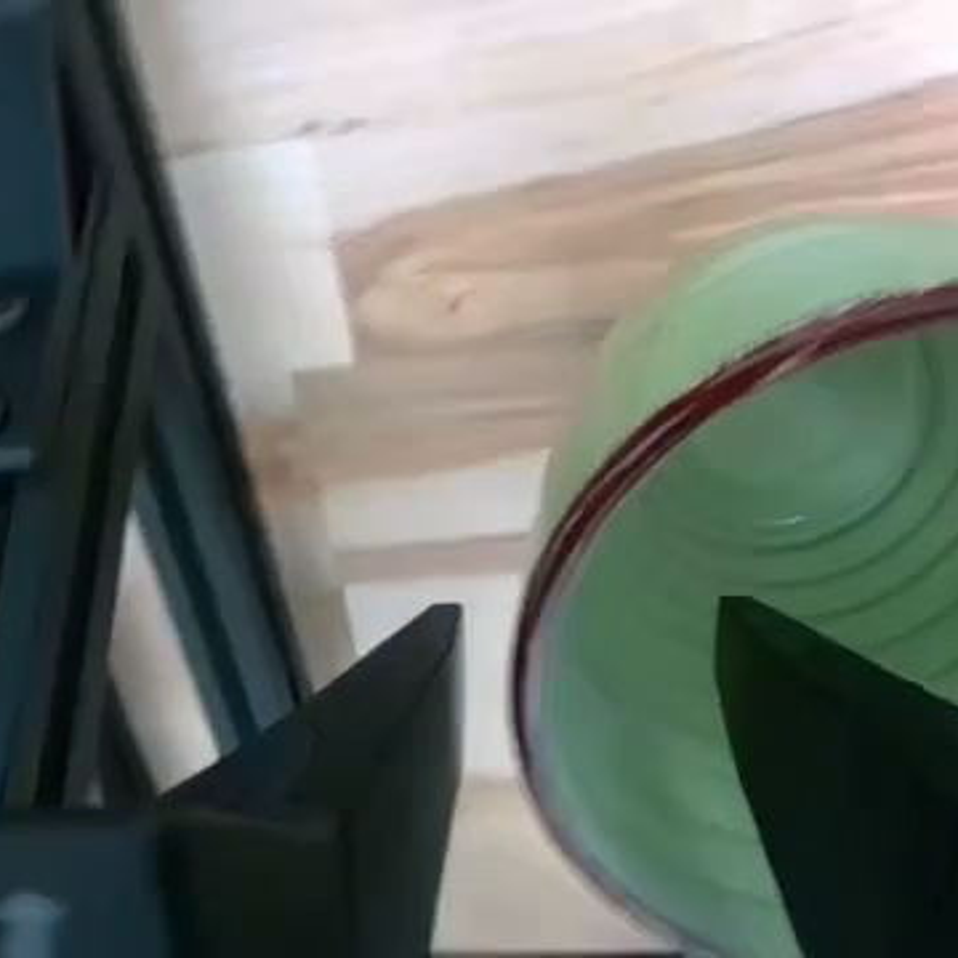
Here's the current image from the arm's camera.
Would pushing the black frame rail at pixel x=113, y=397 toward the gripper mean moving it leftward in the camera's view?
(a) yes
(b) no
Answer: b
Starting above the black frame rail at pixel x=113, y=397, does the gripper need to move left in the image to reach the light green mug at pixel x=924, y=530?
(a) no
(b) yes
Answer: a
Should the operator aim the camera further right or left to push the light green mug at pixel x=924, y=530 out of the frame sooner?
(a) right
(b) left
Answer: b
